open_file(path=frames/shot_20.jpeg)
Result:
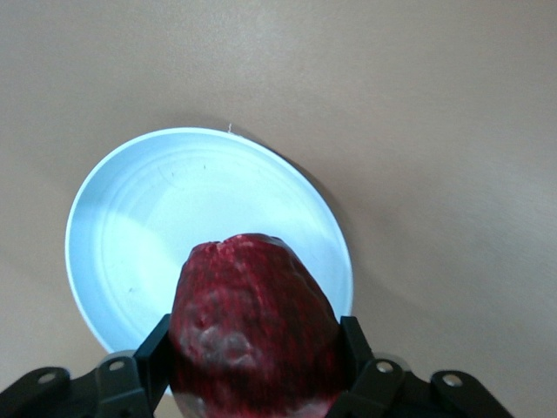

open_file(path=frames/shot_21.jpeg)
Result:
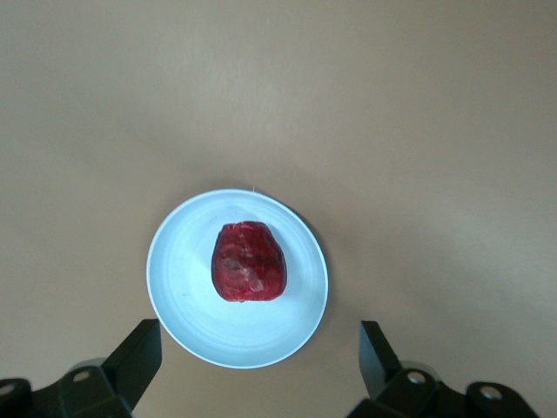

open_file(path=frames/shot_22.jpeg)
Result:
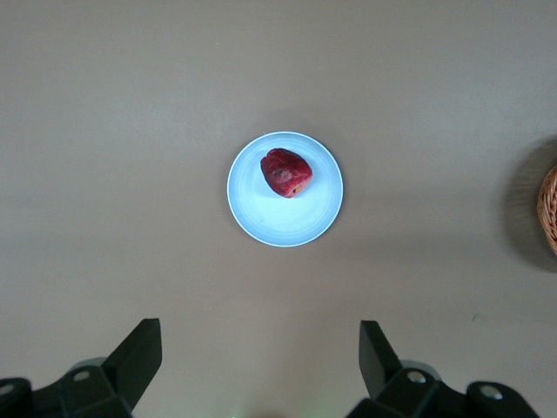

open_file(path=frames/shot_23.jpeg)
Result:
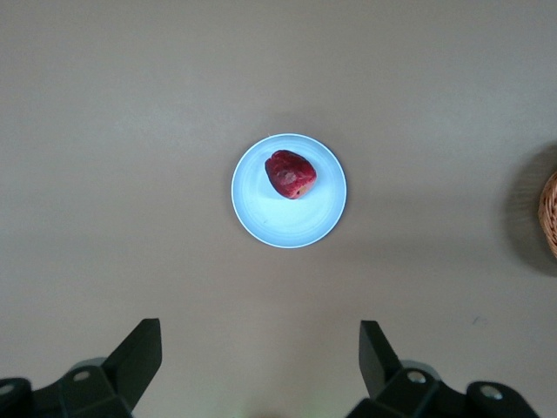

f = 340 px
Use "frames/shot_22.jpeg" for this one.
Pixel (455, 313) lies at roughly 62.9 cm from the camera.
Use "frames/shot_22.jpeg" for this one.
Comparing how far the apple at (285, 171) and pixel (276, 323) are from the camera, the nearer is the apple at (285, 171).
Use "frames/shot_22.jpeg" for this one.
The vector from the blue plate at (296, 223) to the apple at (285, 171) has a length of 11.5 cm.
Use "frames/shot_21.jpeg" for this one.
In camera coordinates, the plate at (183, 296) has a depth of 39.1 cm.
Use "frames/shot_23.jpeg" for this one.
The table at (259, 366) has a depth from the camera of 67.2 cm.
